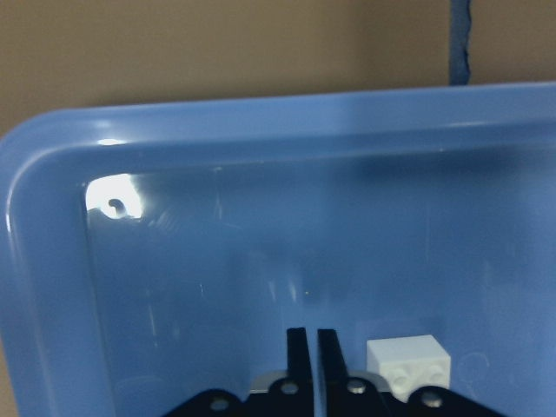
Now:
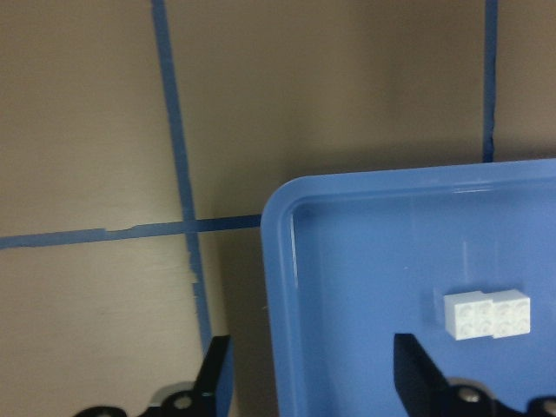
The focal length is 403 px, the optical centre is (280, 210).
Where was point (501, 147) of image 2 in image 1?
[484, 71]
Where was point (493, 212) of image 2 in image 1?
[465, 194]
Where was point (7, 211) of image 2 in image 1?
out of view
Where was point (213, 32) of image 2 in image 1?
out of view
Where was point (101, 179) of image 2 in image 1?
out of view
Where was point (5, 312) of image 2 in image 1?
out of view
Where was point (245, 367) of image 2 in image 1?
out of view
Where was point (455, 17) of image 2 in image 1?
out of view
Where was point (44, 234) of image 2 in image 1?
out of view
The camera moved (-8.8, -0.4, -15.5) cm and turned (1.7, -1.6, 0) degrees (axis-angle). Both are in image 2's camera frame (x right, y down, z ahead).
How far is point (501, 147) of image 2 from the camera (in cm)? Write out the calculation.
In image 1: (484, 71)
Lens distortion: small
Without the rotation = (484, 71) rotated by (-1.7, 1.6, 0) degrees = (496, 82)
Shift in y = 82 - 147 = -65 px
Pixels from centre = 82 - 210 = -128 px
Depth = (focal length × move down - pixels from centre × move ahead) / shift = (403 × (-0.4) - (-128) × (-15.5)) / (-65) = (-161.2 - 1984) / (-65) = -2145.2 / (-65) = 33.0 cm
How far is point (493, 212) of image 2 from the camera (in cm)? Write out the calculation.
In image 1: (465, 194)
Lens distortion: small
Without the rotation = (465, 194) rotated by (-1.7, 1.6, 0) degrees = (479, 206)
Shift in x = 479 - 493 = -14 px
Pixels from centre = 479 - 280 = 199 px
Depth = (focal length × move right - pixels from centre × move ahead) / shift = (403 × (-8.8) - 199 × (-15.5)) / (-14) = (-3546.4 - (-3084.5)) / (-14) = -461.9 / (-14) = 33.0 cm
